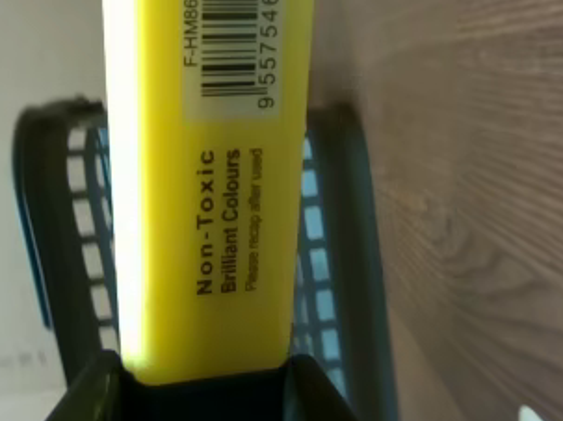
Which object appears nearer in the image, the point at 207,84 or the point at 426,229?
the point at 207,84

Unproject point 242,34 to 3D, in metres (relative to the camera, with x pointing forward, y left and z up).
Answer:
(0.069, 0.005, 0.021)

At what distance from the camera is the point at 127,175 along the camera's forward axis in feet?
0.245

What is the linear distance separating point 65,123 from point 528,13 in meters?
0.379

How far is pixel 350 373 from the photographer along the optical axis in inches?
22.19

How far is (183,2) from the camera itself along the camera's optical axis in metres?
0.066

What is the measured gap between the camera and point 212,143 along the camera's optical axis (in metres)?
0.073

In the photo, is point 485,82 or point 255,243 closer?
point 255,243

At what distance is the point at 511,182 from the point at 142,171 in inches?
8.08

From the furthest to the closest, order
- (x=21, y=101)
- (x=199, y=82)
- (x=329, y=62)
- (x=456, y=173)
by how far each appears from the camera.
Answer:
1. (x=21, y=101)
2. (x=329, y=62)
3. (x=456, y=173)
4. (x=199, y=82)

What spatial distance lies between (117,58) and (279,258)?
33 millimetres

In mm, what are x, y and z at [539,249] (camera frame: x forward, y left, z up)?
(233, -93, -14)

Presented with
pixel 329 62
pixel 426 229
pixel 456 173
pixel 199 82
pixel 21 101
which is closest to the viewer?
pixel 199 82

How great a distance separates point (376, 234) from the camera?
21.33 inches

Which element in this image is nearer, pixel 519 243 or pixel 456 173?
pixel 519 243

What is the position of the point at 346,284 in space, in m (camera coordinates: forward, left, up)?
(0.545, -0.055, -0.064)

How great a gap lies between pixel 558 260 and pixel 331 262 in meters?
0.322

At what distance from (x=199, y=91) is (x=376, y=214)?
1.439ft

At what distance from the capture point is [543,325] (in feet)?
0.794

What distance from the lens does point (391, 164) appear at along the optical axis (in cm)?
43.0

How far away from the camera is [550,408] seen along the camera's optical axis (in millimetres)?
247

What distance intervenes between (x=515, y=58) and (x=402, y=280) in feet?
0.823

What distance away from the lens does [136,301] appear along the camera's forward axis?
0.259 ft
